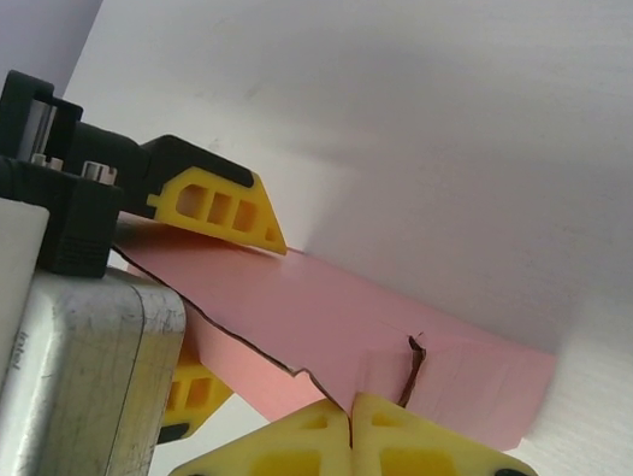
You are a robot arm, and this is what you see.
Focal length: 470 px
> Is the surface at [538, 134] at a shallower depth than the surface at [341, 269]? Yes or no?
Yes.
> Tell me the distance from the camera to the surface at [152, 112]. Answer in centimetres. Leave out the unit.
44.1
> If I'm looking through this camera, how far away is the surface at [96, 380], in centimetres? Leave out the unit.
9.3
